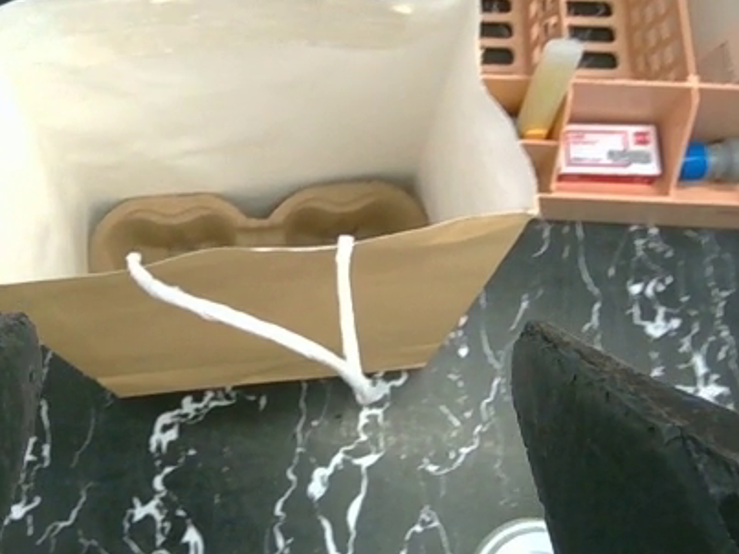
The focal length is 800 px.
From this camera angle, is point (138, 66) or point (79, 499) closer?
point (138, 66)

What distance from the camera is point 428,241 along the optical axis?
301 millimetres

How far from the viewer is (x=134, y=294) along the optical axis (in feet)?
0.979

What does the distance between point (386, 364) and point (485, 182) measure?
207mm

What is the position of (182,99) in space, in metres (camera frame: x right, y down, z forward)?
(-0.096, -0.091, 0.396)

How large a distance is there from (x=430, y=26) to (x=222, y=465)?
0.313m

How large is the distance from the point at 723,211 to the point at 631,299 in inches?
3.36

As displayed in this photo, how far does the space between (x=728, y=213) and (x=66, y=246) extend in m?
0.439

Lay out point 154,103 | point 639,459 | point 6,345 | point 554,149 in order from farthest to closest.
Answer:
point 554,149 → point 154,103 → point 6,345 → point 639,459

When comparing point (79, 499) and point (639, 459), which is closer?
point (639, 459)

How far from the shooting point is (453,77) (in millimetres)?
365

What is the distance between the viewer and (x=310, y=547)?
0.508 metres

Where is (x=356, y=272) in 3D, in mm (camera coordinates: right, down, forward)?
(-6, -2, 320)

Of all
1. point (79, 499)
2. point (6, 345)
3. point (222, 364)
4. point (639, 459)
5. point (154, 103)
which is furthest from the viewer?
point (79, 499)

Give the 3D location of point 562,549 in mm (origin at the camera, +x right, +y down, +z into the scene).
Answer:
(30, 43, 132)

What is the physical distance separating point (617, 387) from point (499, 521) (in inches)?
17.15

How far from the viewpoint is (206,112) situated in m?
0.412

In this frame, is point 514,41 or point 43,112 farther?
point 514,41

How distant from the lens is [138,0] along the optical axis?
1.056 ft

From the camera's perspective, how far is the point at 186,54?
0.360 metres

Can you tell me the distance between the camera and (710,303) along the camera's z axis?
577mm

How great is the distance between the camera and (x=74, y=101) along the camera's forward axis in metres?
0.375

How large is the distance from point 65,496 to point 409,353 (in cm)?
24.2
